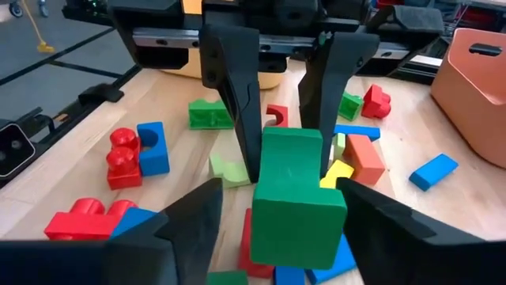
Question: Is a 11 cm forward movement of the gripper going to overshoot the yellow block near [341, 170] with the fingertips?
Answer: no

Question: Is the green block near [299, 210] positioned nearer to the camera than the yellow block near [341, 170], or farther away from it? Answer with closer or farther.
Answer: closer

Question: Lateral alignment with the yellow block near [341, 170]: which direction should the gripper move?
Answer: right

